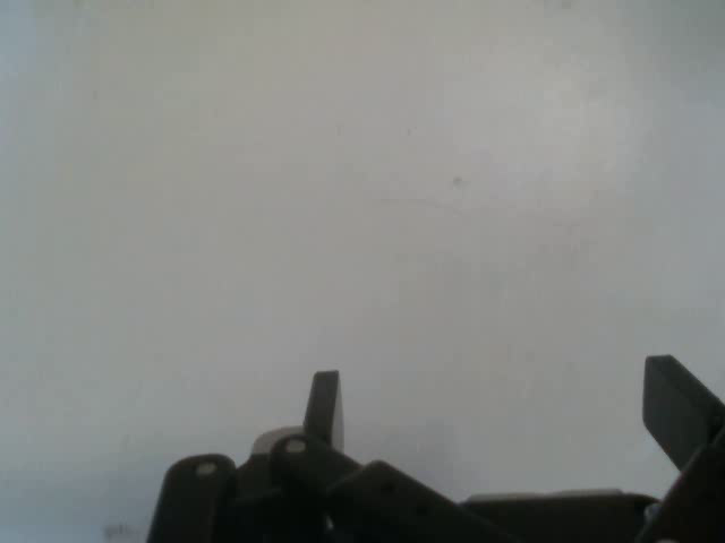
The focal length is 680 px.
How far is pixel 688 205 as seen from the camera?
1.106 ft

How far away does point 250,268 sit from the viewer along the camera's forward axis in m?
0.33

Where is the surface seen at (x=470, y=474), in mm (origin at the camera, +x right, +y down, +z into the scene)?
(52, 99, 334)

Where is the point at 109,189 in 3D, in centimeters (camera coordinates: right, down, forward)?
(-12.0, -3.9, 32.7)

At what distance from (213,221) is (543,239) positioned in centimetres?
16.0

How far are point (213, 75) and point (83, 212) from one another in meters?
0.09

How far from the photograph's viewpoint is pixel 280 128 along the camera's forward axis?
33.0cm

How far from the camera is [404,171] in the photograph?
0.33m

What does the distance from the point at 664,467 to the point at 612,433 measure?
31mm

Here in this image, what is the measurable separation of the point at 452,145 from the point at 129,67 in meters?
0.16

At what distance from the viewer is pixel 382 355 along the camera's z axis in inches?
13.07

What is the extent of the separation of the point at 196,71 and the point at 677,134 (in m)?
0.23

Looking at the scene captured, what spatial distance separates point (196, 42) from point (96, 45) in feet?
0.15

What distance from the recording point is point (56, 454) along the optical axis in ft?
1.07

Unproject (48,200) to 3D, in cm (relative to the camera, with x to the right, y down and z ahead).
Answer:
(-14.8, -3.3, 32.6)

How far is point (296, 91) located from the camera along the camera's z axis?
1.082 feet

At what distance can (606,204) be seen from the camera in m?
0.34

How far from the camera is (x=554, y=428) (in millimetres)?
335
